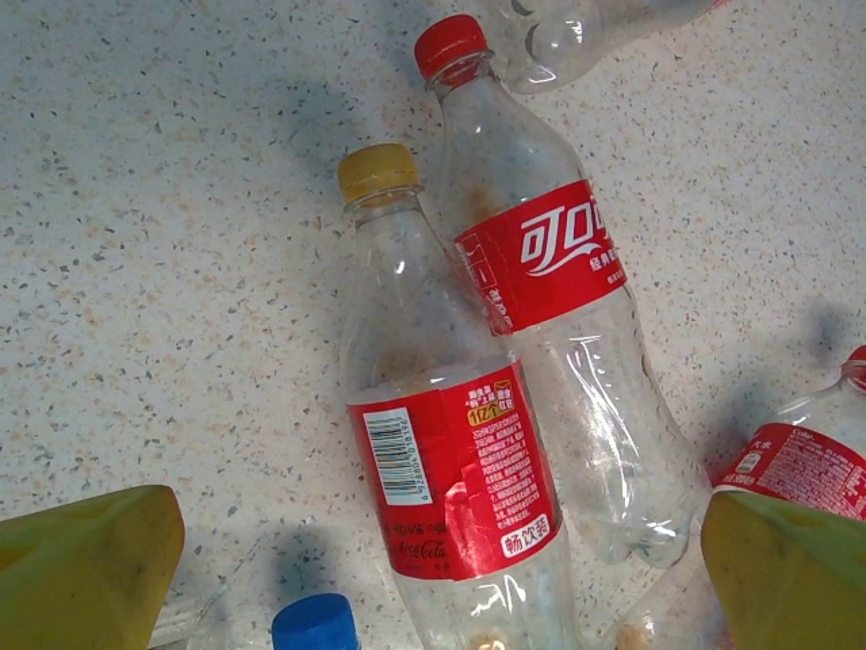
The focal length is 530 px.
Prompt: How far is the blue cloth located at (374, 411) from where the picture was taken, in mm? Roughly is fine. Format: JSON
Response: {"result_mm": null}

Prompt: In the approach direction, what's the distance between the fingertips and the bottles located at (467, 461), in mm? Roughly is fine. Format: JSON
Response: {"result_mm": 68}

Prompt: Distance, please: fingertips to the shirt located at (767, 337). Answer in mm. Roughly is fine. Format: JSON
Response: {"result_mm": null}

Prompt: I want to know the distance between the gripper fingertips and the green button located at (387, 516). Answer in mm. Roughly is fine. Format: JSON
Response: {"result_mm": null}

